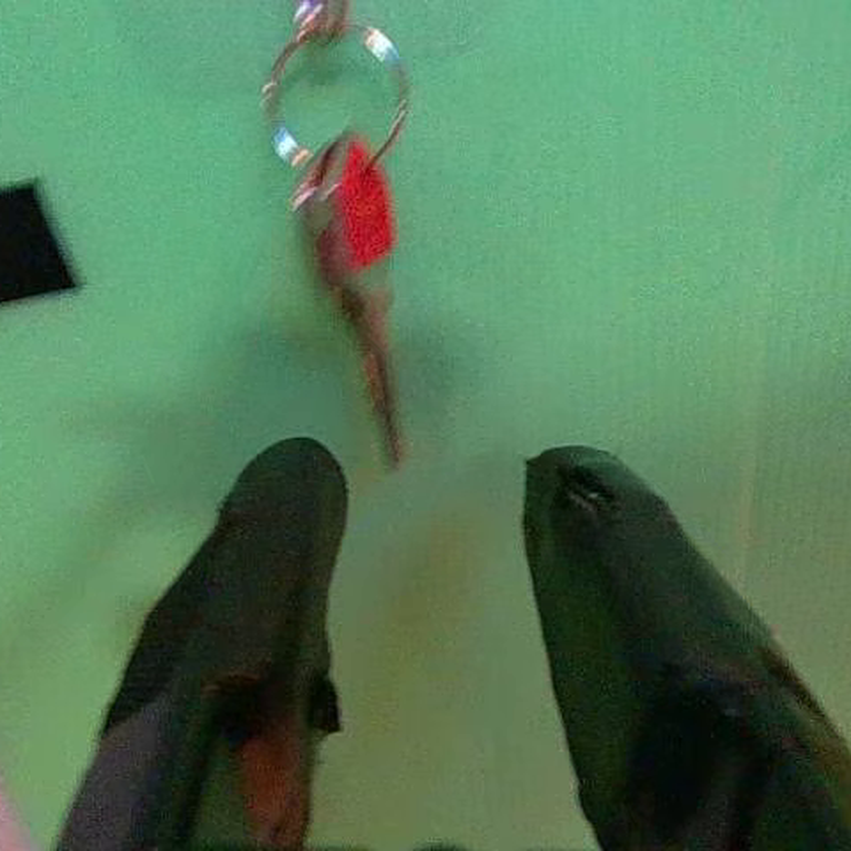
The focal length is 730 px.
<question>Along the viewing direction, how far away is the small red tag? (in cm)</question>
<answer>11 centimeters.</answer>
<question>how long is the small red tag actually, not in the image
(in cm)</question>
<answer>2 centimeters.</answer>
